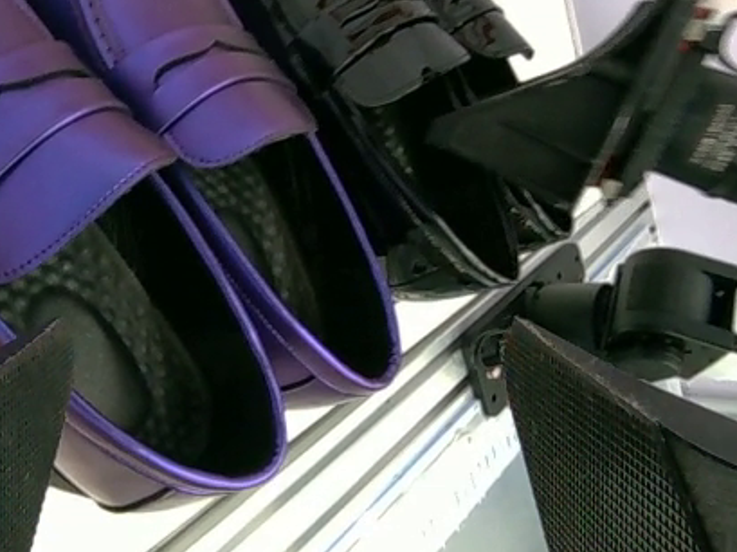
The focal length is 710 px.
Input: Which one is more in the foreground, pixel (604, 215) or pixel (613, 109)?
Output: Between pixel (613, 109) and pixel (604, 215), the nearer to the camera turns out to be pixel (613, 109).
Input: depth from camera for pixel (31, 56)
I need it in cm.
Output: From the lens, pixel (31, 56) is about 21.0cm away.
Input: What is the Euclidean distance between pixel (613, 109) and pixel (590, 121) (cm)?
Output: The distance from pixel (613, 109) to pixel (590, 121) is 1.1cm.
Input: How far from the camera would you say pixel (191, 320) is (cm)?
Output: The scene depth at pixel (191, 320) is 27.4cm.
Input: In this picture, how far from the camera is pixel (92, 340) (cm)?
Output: Pixel (92, 340) has a depth from the camera of 26.7cm.
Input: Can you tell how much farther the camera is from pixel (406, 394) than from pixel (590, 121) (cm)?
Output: Measured from the camera, pixel (406, 394) sits behind pixel (590, 121) by 15.8cm.
